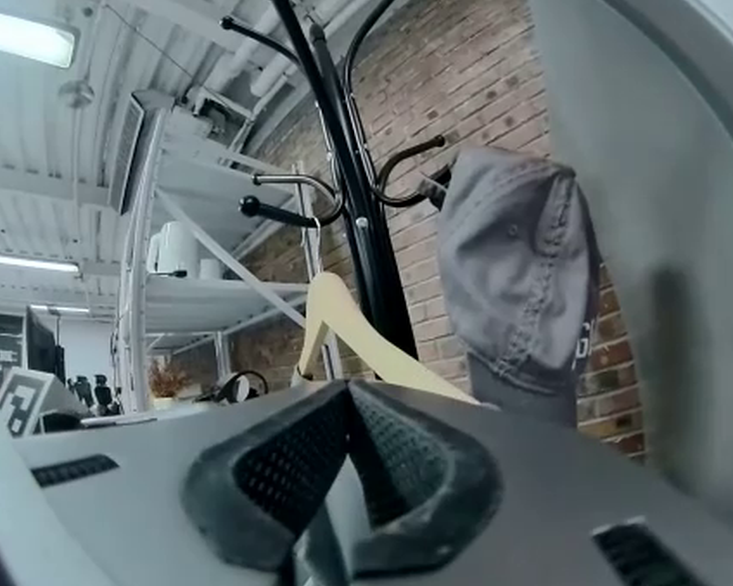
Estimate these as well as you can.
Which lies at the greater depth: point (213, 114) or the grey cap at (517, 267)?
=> Point (213, 114)
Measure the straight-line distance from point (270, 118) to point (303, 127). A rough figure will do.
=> 34 cm
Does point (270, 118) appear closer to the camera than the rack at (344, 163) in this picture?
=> No
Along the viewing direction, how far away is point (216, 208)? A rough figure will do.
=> 101 cm
